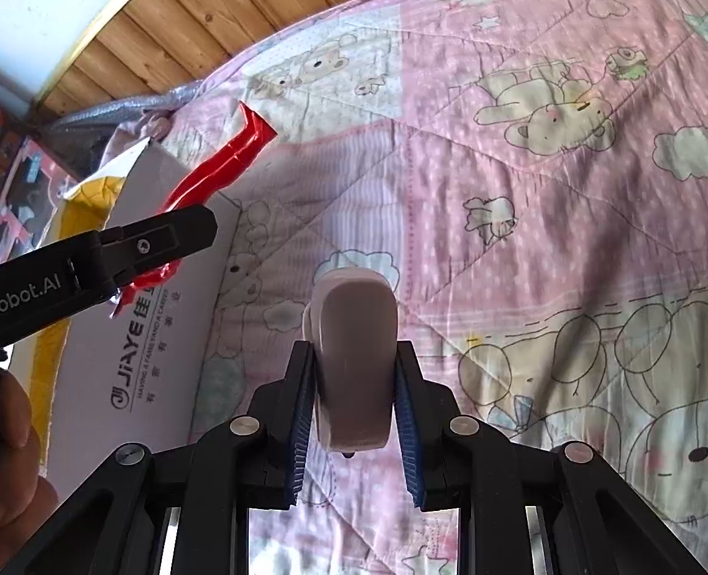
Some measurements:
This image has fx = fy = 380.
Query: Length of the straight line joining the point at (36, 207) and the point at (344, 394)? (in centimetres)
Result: Somewhere around 77.0 centimetres.
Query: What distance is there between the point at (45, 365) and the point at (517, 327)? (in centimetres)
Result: That's roughly 49.3 centimetres.
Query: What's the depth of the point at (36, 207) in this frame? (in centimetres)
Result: I'd estimate 54.4 centimetres.
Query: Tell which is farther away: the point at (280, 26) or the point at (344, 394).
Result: Farther: the point at (280, 26)
